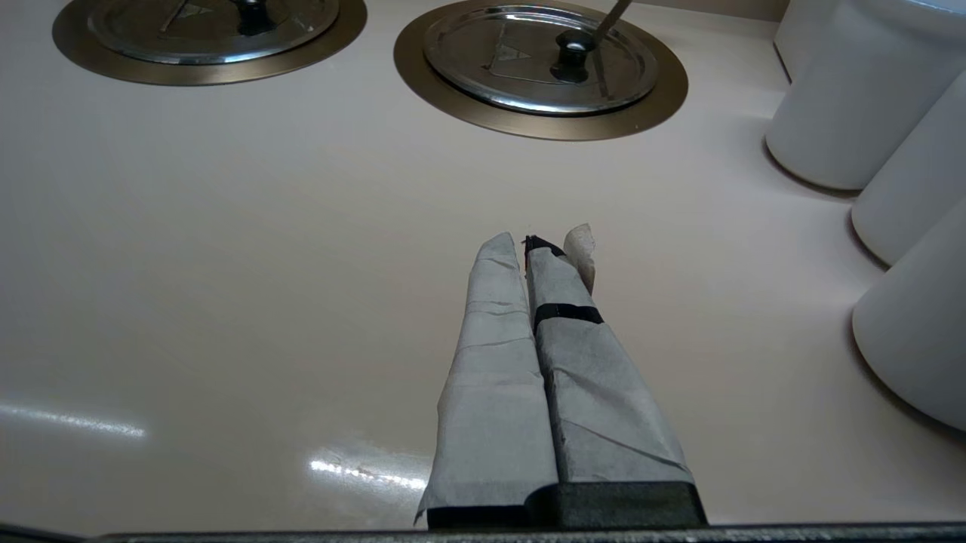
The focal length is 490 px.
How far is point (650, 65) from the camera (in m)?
0.479
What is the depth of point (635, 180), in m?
0.371
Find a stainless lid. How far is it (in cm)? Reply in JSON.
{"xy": [521, 76], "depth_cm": 44.8}
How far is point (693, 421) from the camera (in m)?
0.253
